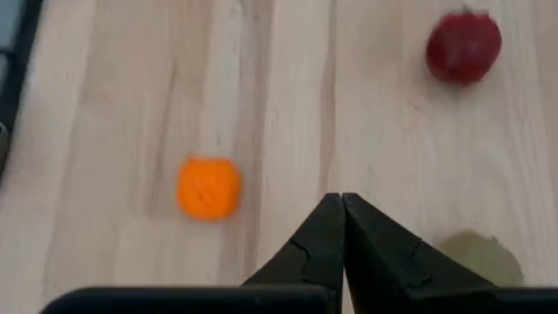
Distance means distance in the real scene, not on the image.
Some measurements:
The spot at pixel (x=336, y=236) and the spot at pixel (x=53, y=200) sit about 253 mm from each other.
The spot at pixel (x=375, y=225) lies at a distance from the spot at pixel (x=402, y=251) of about 13 mm.
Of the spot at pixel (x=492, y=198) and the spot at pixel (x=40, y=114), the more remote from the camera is the spot at pixel (x=40, y=114).
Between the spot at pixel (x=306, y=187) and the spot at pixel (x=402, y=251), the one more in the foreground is the spot at pixel (x=402, y=251).
